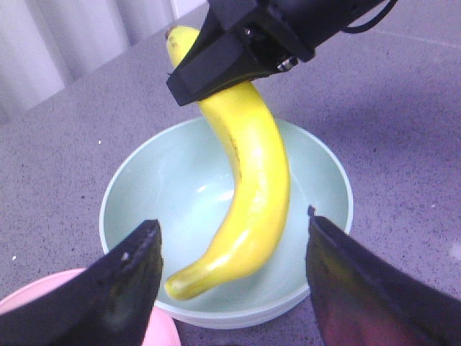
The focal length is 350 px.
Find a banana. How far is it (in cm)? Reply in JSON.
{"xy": [235, 112], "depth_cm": 26.0}
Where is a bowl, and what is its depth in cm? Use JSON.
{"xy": [175, 180], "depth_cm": 35.1}
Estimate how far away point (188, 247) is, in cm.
33.2
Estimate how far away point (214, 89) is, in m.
0.251
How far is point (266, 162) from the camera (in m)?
0.250
